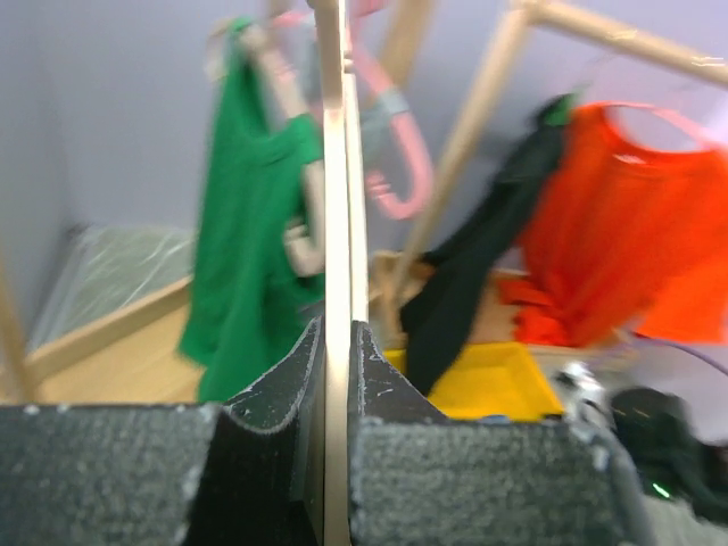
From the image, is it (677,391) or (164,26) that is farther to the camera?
(677,391)

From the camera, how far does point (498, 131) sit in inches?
31.45

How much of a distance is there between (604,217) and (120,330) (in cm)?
83.1

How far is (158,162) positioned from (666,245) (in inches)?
33.90

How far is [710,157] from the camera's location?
0.609 meters

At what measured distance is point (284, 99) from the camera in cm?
39.4

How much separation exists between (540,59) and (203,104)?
55.9cm

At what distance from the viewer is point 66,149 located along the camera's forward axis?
74.5cm

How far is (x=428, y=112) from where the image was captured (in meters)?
0.790

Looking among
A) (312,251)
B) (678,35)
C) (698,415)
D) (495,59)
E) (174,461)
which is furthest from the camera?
(698,415)

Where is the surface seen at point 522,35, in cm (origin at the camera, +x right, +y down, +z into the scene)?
(20.5, -30.7, 56.3)

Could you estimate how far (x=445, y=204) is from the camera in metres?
0.721

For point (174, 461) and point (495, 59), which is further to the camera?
point (495, 59)

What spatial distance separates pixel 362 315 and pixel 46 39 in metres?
0.760

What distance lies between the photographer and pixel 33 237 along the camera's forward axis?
666 millimetres

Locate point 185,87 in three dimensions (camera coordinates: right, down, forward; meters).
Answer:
(-0.284, -0.304, 0.711)

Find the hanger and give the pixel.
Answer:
(314, 216)

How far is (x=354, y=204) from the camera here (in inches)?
5.72
